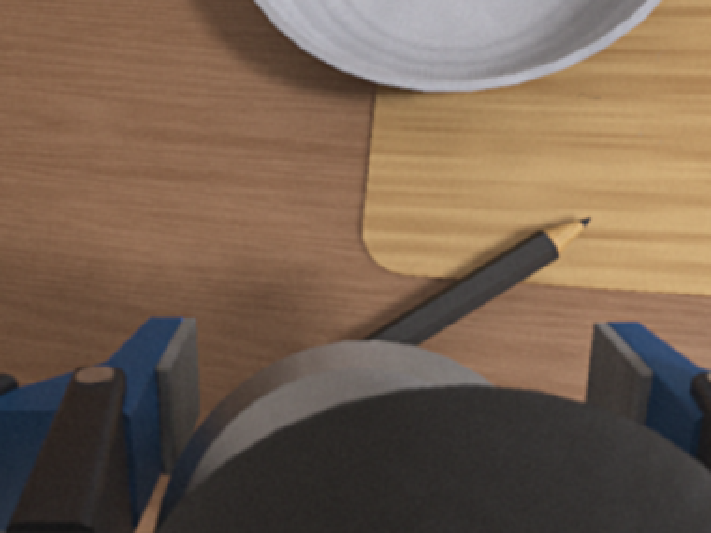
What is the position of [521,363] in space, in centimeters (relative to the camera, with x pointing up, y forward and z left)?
(-2.9, 21.6, -5.0)

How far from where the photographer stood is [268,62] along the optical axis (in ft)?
0.838

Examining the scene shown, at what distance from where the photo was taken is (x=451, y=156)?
0.235 metres

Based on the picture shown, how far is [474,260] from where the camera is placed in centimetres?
22.5

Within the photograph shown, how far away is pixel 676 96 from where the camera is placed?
0.229m

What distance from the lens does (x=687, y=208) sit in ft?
0.721

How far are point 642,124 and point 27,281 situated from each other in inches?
8.37

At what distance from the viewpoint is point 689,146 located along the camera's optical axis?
0.224m

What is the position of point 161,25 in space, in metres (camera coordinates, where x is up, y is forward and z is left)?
(0.091, 0.266, 0.073)

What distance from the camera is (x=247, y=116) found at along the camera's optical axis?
9.87 inches

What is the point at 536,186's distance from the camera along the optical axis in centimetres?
22.8

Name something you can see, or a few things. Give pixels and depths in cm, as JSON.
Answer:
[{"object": "pencil", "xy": [479, 287], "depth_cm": 21.2}]
